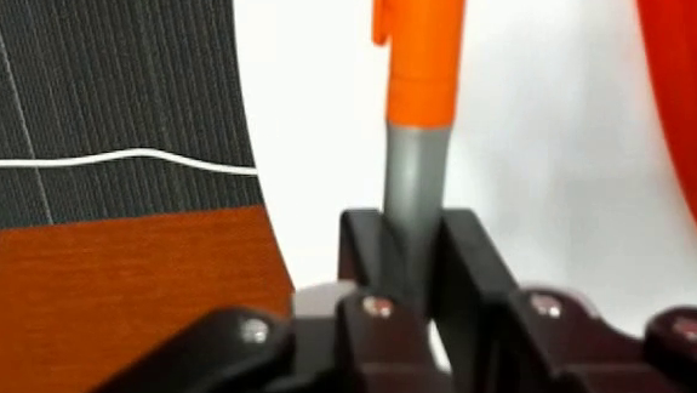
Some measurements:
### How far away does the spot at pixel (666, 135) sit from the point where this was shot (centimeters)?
about 27.7 cm

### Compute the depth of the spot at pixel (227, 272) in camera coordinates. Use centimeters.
about 114.7 cm

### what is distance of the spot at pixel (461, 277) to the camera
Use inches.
about 5.9 in

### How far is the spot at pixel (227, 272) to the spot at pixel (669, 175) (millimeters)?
about 901 mm

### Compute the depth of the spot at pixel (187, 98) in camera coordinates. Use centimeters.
about 104.0 cm

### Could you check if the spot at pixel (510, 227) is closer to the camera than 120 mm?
no

